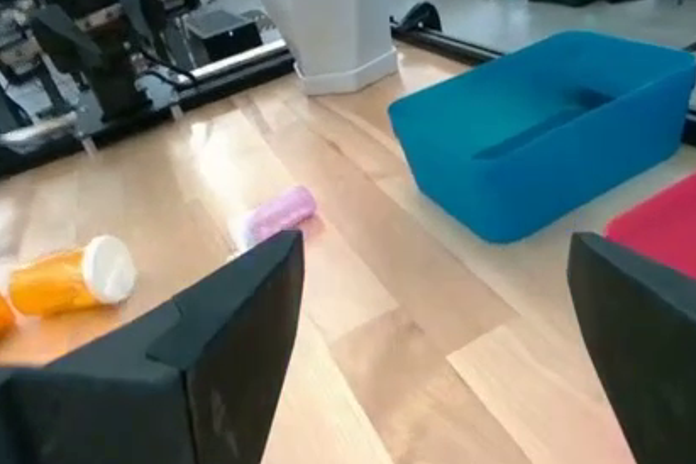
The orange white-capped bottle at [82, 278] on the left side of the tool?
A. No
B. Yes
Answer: B
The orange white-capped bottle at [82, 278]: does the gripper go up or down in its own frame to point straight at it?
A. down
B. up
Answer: A
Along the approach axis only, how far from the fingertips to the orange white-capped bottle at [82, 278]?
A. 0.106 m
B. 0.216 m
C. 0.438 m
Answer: B
